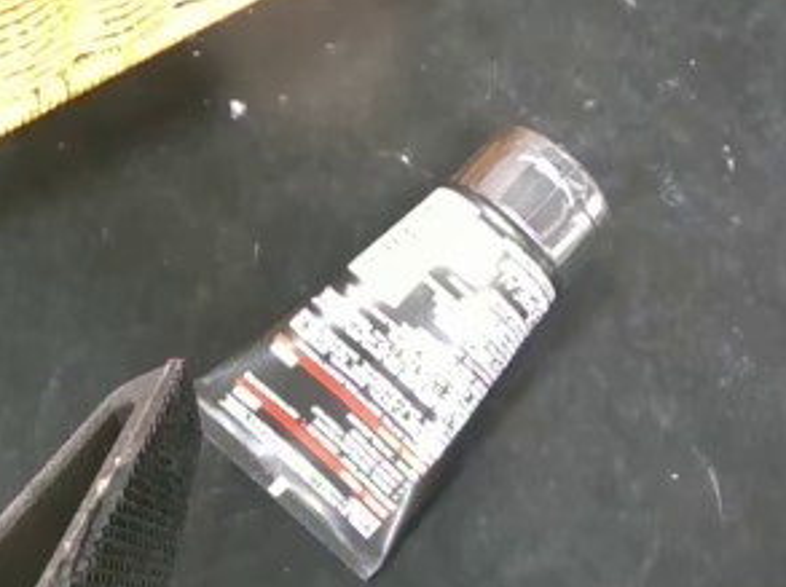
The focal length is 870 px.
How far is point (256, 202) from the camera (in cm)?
27.3
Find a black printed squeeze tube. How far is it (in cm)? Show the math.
Position in the image: (342, 406)
Endpoints: (271, 494), (575, 162)
Size in the image = sqrt((575 - 271)^2 + (494 - 162)^2) = 450 px
True size: about 13.1 cm
Distance from the camera = focal length * true size / size in the image = 870 * 13.1 / 450 = 25.3 cm
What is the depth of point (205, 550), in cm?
24.2
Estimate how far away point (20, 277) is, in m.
0.251
